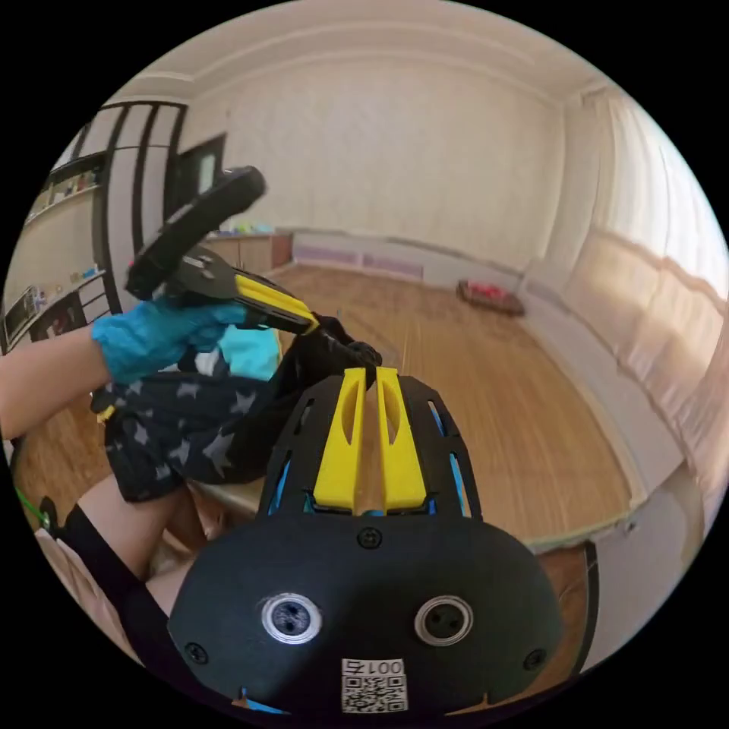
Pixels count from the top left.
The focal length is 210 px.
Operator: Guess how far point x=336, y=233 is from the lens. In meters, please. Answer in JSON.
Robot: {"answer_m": 1.643}
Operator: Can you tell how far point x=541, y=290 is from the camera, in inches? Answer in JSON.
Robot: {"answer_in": 50.7}
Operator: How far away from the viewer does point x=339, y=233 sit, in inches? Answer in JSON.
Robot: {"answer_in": 64.5}
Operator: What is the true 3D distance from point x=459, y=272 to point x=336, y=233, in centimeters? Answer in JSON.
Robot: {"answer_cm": 113.1}
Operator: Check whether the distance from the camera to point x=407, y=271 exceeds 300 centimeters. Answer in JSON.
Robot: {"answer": false}
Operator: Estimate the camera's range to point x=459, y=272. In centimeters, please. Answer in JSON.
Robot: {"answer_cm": 164.7}
